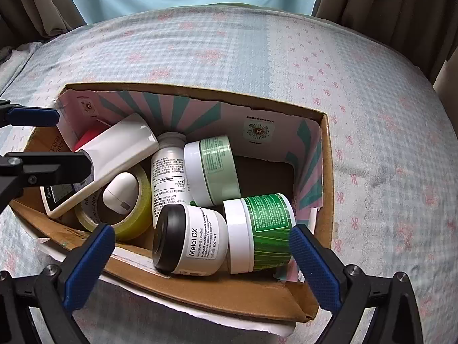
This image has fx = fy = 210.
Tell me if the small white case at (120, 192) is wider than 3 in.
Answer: no
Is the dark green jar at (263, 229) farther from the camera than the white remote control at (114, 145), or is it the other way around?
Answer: The white remote control sits farther back.
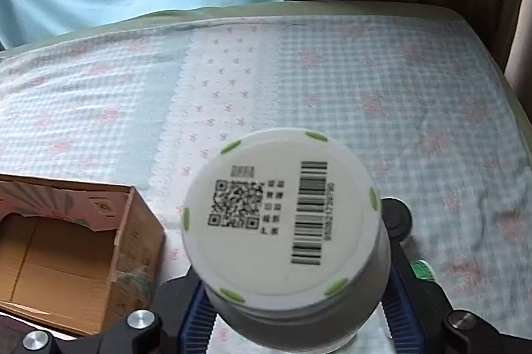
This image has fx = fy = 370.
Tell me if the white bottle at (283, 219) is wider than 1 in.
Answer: yes
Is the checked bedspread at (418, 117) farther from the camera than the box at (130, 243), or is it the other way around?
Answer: The checked bedspread sits farther back.
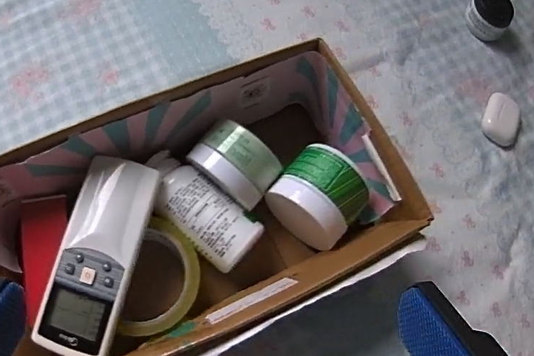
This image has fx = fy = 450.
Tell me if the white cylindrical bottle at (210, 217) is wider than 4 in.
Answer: no
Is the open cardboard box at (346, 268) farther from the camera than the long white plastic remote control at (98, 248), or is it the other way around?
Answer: The long white plastic remote control sits farther back.
